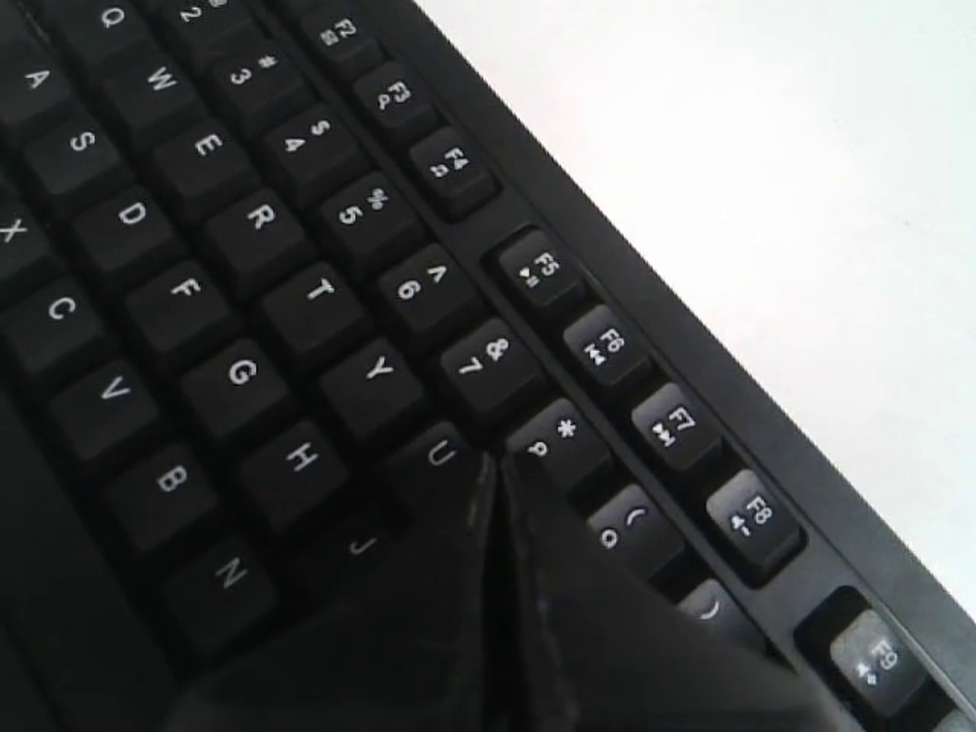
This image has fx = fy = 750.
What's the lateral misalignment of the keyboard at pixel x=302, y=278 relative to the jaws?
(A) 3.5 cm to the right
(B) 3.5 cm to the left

B

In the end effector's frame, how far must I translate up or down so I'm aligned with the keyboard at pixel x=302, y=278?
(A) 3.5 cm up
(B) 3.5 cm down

A

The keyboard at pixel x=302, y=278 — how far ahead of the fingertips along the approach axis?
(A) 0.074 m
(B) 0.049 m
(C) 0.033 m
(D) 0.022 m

C

